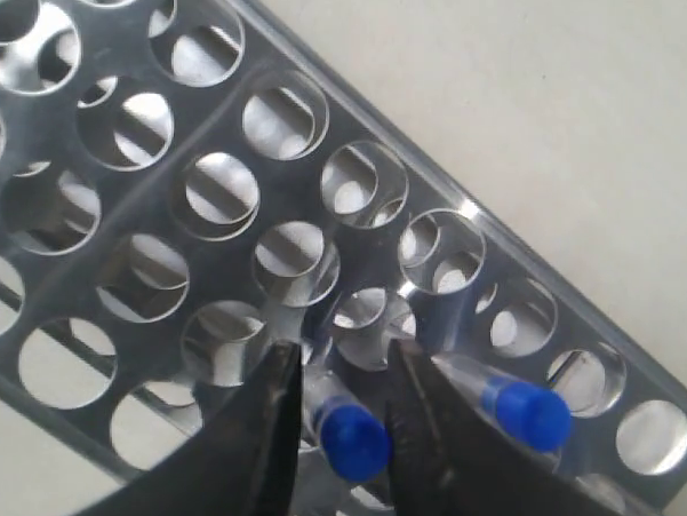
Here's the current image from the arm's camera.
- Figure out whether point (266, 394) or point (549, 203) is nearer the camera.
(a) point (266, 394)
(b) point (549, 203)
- a
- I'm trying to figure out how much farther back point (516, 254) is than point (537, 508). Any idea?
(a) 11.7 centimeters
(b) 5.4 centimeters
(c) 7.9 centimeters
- c
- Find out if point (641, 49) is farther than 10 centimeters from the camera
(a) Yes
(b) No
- a
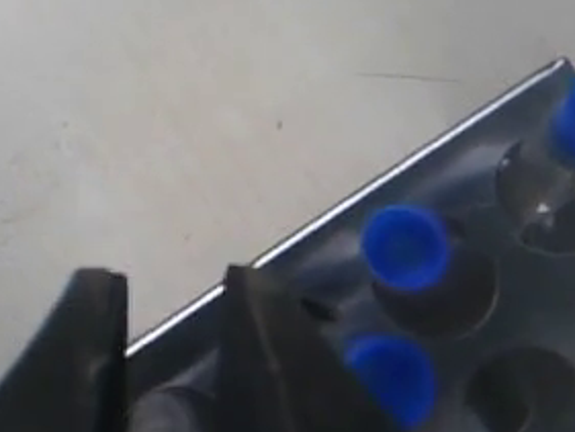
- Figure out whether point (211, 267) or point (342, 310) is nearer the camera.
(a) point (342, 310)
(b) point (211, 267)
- a
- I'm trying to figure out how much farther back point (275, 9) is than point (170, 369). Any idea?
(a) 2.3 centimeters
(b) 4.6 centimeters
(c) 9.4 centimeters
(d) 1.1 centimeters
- c
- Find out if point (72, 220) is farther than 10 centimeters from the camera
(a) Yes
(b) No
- a
